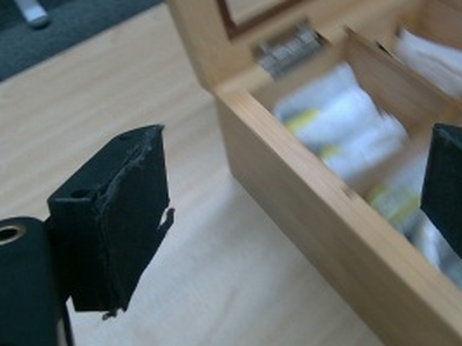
> How wide must the gripper open to fit around the hinge?
0.017 m
> closer one? the hinge / the lid
the hinge
